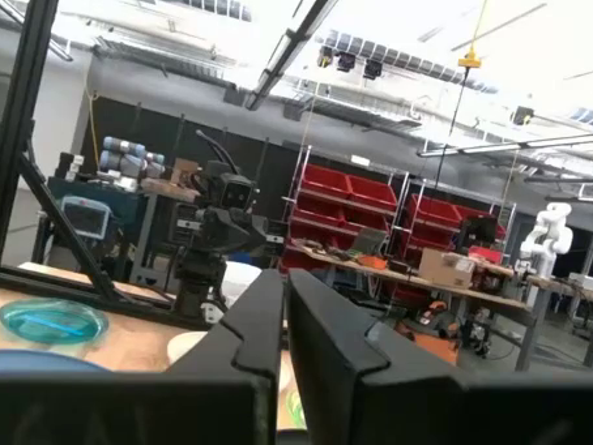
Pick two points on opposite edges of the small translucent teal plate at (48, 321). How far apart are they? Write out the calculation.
Actual size ≈ 14.7 cm
Edge pixels: (1, 321), (107, 321)
Apparent size = 107 - 1 = 106 px
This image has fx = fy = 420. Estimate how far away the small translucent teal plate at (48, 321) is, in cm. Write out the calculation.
Depth = focal length × actual size / apparent size = 420 × 14.7 / 106 = 58.2 cm
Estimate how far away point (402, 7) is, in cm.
341.0
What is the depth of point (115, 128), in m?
4.48
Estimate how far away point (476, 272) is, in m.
3.38
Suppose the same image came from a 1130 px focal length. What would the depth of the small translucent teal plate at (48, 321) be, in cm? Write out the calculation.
Depth = focal length × actual size / apparent size = 1130 × 14.7 / 106 = 156.7 cm
